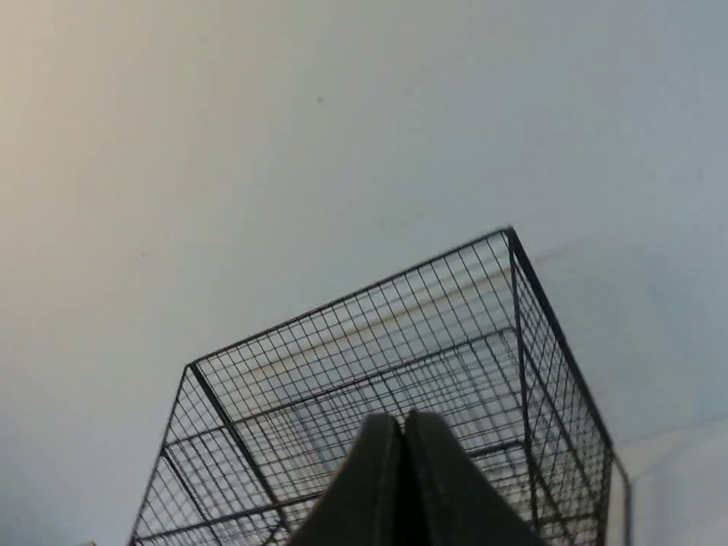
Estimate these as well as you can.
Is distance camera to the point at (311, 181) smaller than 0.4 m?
no
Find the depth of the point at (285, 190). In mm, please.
661
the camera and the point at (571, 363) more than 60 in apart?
no
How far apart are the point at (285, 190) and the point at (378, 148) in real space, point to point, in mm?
103
